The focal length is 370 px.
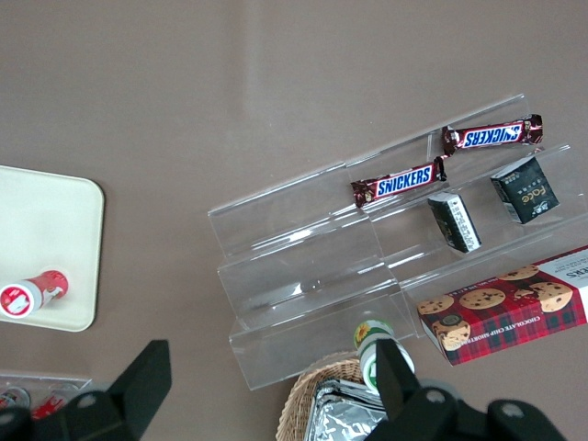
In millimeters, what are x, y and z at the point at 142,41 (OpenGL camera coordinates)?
(-238, 267, -557)

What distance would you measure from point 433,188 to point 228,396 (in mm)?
482

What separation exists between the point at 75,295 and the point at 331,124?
1.631 ft

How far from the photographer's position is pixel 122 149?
1.890 feet

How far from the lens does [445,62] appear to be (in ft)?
1.84

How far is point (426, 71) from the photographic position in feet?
1.85

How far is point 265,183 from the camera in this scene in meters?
0.58

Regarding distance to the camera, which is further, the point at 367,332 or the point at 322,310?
the point at 322,310

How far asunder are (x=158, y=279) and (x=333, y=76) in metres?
0.43

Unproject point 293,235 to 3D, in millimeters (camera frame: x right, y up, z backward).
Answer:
(-10, -28, -584)

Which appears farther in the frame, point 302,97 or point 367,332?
point 302,97

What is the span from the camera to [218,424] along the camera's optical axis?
63.0 centimetres

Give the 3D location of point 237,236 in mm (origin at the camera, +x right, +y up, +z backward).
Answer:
(-101, -31, -593)

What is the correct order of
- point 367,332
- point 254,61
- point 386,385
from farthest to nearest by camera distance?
point 254,61 > point 367,332 > point 386,385

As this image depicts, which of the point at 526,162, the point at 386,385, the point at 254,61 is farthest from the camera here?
the point at 254,61

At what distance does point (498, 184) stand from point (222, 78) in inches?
16.75

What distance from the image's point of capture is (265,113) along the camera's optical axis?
0.57 metres

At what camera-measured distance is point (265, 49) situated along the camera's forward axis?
1.830 feet

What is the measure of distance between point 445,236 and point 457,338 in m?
0.19

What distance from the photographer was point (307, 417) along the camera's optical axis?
1.975 feet

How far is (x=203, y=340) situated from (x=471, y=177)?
1.649 feet

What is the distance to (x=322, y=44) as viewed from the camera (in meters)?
0.56

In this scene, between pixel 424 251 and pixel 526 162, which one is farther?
pixel 424 251
